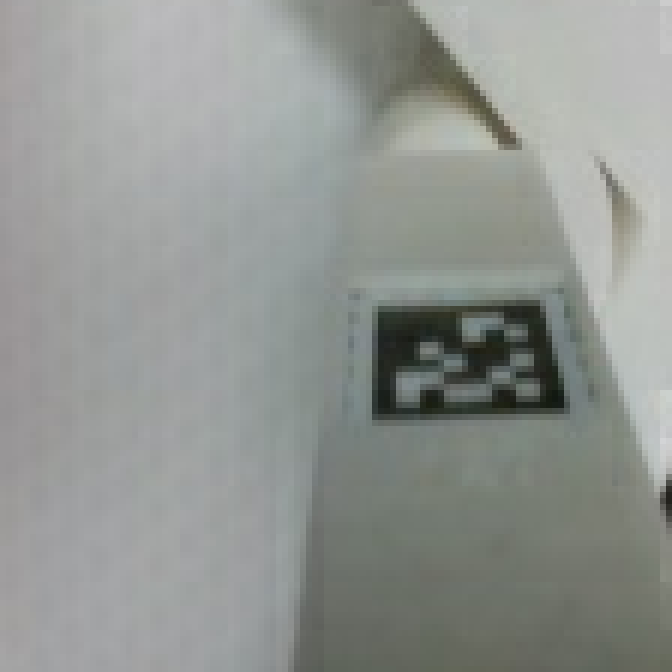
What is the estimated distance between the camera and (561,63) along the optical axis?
0.525ft

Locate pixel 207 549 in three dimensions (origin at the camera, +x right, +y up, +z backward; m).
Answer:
(-0.027, -0.025, -0.203)

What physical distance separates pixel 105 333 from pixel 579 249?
95mm

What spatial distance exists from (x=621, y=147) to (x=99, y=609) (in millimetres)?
120

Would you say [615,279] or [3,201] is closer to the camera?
[615,279]

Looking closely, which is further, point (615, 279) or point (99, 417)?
point (99, 417)

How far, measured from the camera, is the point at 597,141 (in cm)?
16.2

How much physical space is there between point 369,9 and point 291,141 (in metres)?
0.021

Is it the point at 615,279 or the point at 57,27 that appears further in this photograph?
the point at 57,27

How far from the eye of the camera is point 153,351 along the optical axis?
19.7 cm

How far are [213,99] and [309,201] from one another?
2.2cm

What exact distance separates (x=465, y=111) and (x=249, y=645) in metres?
0.081

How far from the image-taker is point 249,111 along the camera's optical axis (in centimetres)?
18.9

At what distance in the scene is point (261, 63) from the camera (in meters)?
0.188

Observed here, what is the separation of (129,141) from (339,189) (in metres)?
0.041

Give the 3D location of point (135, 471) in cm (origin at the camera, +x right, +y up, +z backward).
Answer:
(-4.1, -1.6, -20.1)

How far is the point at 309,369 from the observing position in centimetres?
19.7

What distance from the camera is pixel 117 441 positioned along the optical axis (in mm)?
200

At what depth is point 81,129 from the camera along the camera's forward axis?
0.191 meters

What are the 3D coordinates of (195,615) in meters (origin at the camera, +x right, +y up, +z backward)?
(-0.029, -0.033, -0.206)

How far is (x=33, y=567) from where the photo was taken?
0.205m
